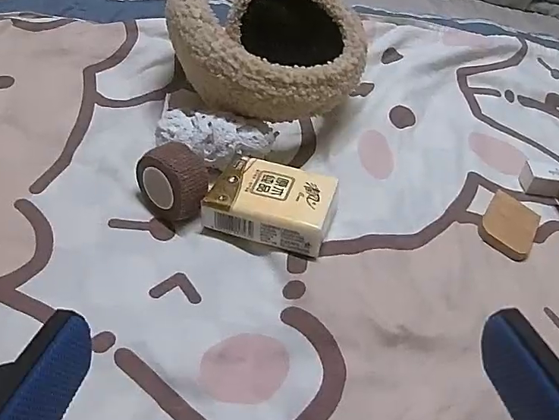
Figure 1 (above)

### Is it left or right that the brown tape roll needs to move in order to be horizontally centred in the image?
Right.

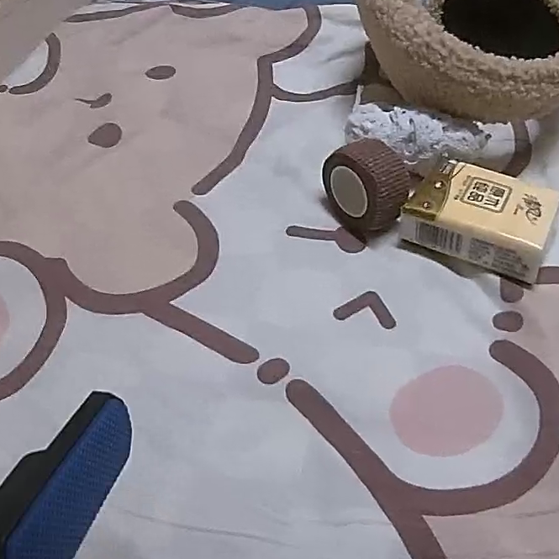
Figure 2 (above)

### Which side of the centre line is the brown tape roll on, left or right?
Right.

